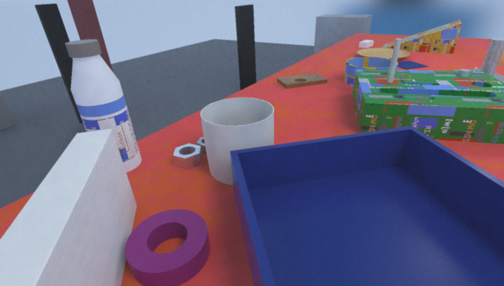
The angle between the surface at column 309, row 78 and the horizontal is 2°.
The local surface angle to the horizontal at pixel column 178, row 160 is 90°.
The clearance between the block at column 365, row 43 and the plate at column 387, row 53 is 6.1 cm.
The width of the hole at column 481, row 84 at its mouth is 2.5 cm.
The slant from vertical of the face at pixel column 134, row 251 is 90°.
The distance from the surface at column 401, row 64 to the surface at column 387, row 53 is 12.6 cm.
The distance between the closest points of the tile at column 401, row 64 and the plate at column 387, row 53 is 1.1 cm.
